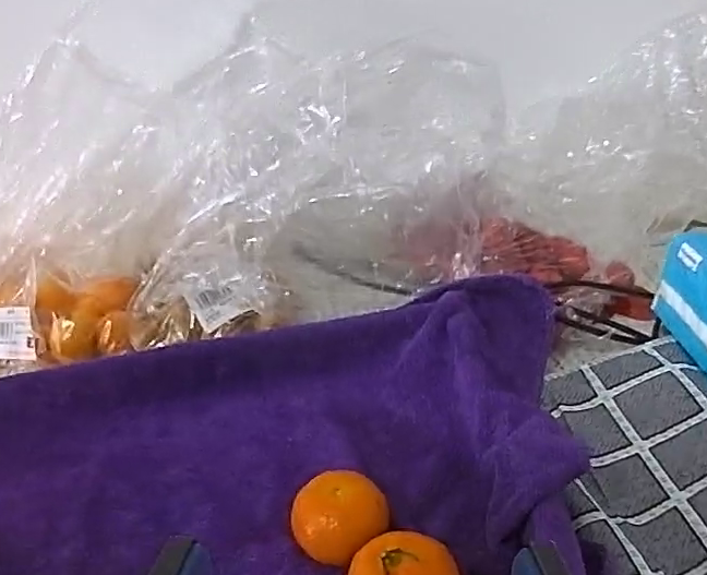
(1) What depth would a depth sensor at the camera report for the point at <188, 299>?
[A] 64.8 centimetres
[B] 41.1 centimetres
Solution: B
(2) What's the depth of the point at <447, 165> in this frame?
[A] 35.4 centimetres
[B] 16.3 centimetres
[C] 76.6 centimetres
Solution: A
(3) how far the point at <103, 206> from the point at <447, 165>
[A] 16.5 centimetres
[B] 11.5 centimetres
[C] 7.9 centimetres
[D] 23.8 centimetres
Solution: D
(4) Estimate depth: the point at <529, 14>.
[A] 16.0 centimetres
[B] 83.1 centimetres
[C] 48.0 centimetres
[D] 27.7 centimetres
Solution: C
